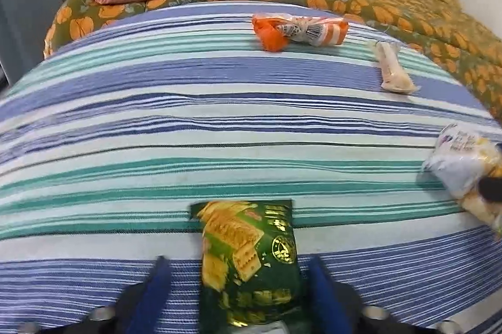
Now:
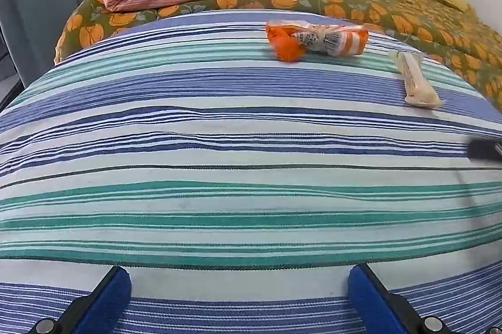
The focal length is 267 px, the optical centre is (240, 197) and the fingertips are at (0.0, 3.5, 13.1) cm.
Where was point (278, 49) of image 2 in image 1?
[264, 40]
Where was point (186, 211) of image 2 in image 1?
[187, 183]
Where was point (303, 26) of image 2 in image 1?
[287, 19]
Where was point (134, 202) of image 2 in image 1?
[139, 178]
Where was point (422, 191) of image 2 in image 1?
[396, 166]
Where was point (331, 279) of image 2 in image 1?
[317, 238]
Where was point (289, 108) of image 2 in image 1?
[275, 94]
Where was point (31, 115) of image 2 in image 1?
[29, 105]
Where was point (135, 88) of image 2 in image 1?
[130, 77]
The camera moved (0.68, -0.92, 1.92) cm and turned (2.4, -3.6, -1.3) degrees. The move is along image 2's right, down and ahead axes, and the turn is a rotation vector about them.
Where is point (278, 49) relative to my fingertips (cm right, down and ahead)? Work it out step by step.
In image 1: (264, 40)
Lens distortion: too large to triangulate
Depth by eye: about 22.4 cm
Right of the camera: about 3.7 cm
Down from the camera: about -14.0 cm
Offset = (right, down, depth) - fingertips = (3.7, -14.0, 22.4) - (0.0, 3.5, 13.1) = (3.7, -17.5, 9.3) cm
Would closing now pinch that exact spot? no
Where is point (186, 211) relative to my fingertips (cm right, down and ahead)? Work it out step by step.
In image 1: (187, 183)
Lens distortion: small
Without the rotation = (187, 183) rotated by (-2.4, 3.6, 1.3) degrees = (205, 193)
Parallax in x = 205 - 186 = 19 px
Pixels from centre = 205 - 240 = -35 px
Depth = (focal length * move right - pixels from centre * move ahead) / parallax = (267 * 0.68 - (-35) * 1.92) / 19 = (181.56 - (-67.2)) / 19 = 248.76 / 19 = 13.1 cm
Right of the camera = (x - centre x) * depth / focal length = (186 - 240) * 13.1 / 267 = -2.6 cm
Down from the camera = (y - centre y) * depth / focal length = (211 - 197) * 13.1 / 267 = 0.7 cm
Offset = (right, down, depth) - fingertips = (-2.6, 0.7, 13.1) - (0.0, 3.5, 13.1) = (-2.6, -2.8, 0.0) cm
Would closing now pinch that exact spot? no
